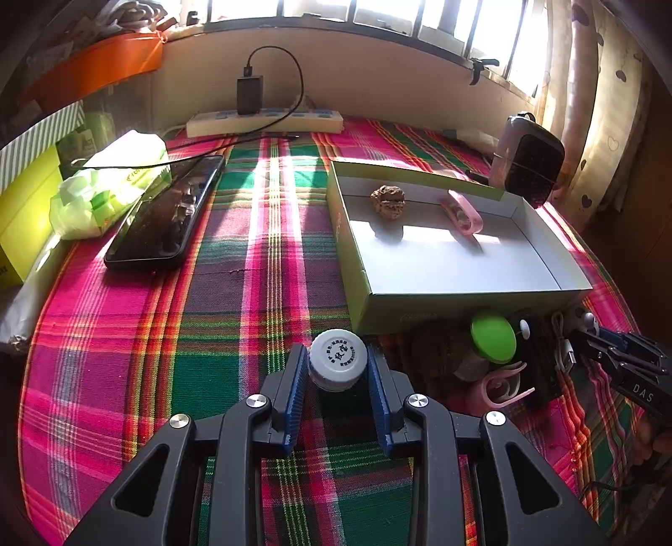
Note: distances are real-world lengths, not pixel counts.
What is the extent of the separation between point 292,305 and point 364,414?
7.2 centimetres

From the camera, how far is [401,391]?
0.277 feet

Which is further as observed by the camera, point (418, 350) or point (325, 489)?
point (418, 350)

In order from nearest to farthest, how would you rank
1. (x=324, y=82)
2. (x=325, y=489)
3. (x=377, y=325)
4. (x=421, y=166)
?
(x=325, y=489) → (x=377, y=325) → (x=421, y=166) → (x=324, y=82)

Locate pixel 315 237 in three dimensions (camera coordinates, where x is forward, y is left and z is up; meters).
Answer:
(0.188, 0.015, 0.035)

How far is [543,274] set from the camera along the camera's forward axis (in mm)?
209

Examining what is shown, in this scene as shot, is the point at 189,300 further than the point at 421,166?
No

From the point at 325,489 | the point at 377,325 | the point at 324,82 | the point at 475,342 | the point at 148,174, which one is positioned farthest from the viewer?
the point at 324,82

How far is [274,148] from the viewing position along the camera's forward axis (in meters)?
0.296

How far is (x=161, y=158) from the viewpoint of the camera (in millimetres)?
207

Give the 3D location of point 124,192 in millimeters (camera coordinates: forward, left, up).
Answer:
(169, 195, 87)

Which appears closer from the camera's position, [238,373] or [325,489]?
[325,489]

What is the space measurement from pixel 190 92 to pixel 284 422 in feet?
1.857

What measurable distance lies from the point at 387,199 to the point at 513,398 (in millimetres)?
170

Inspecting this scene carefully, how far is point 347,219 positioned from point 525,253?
215 millimetres

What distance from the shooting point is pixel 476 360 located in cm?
12.3

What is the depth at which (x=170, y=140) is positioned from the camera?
0.315m

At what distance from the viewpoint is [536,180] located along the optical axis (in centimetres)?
27.0

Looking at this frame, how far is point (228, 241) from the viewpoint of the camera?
0.576ft

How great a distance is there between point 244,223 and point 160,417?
15.2 centimetres

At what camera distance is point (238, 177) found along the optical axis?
233 millimetres

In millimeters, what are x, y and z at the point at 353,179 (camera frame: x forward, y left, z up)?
(219, -16, 96)

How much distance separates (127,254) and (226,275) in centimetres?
8.4
